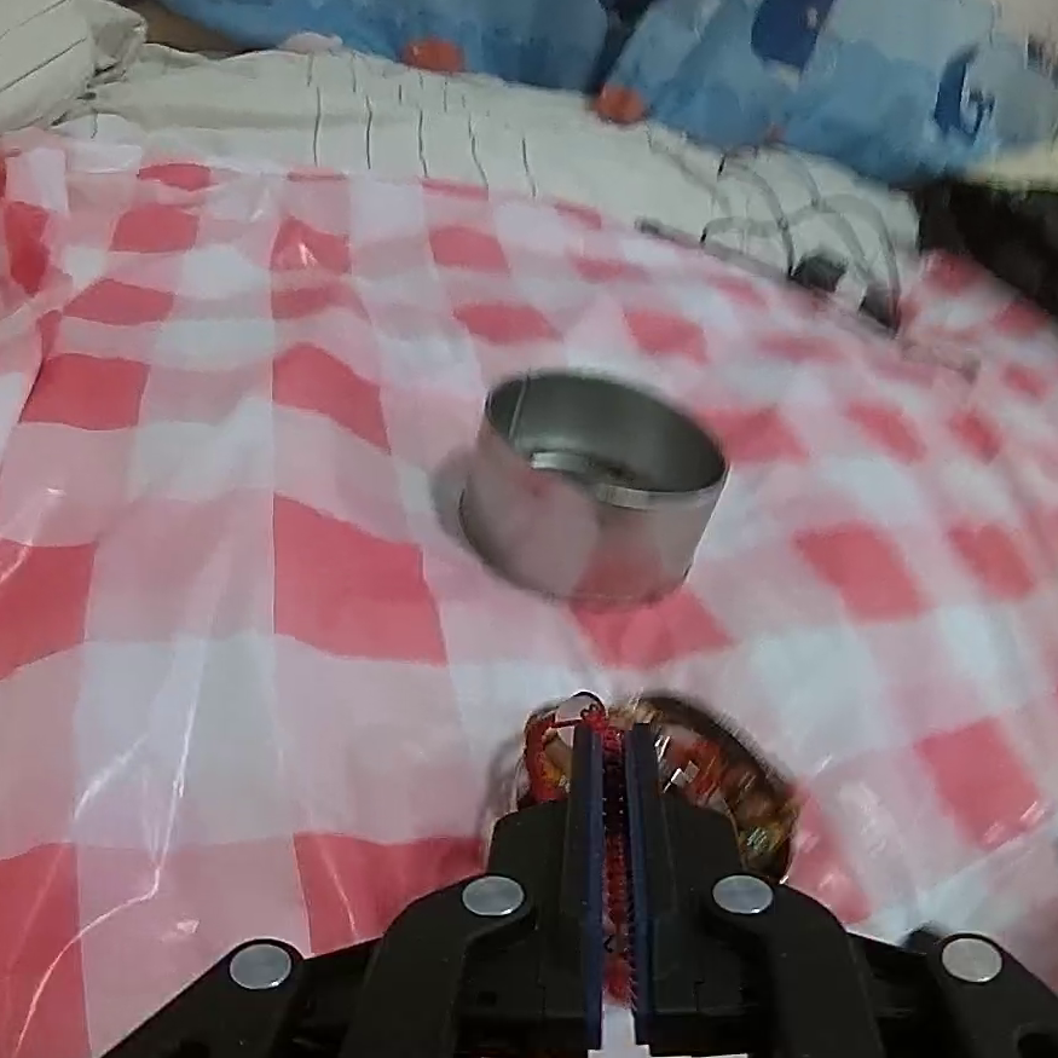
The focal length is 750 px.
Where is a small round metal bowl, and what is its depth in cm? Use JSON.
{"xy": [574, 529], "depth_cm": 25.9}
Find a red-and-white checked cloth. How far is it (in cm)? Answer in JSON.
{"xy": [151, 665], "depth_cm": 16.5}
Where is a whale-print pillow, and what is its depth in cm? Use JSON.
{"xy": [822, 36], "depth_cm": 90.2}
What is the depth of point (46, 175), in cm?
29.8
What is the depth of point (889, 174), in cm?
106.1
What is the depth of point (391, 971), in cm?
6.6
